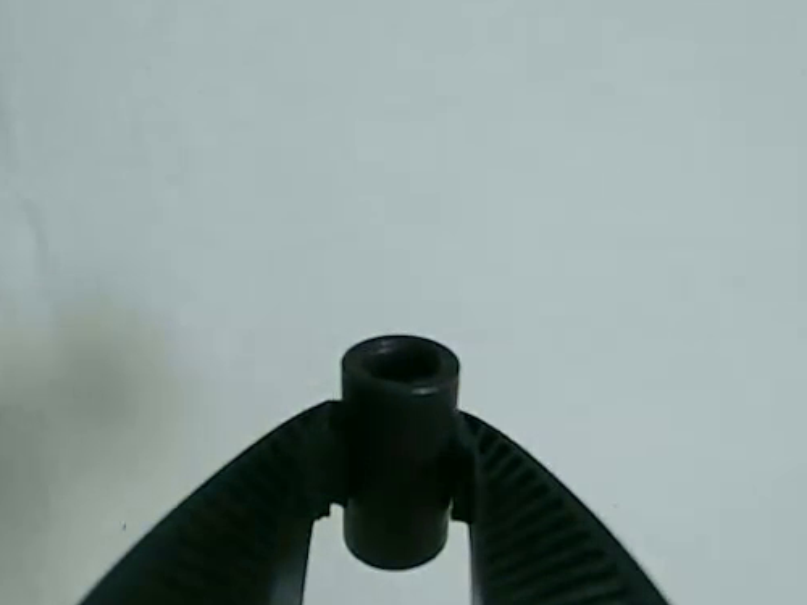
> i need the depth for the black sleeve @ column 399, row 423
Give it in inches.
Approximately 4.7 inches
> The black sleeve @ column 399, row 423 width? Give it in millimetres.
Approximately 21 millimetres
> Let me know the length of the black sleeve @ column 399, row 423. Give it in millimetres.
Approximately 43 millimetres
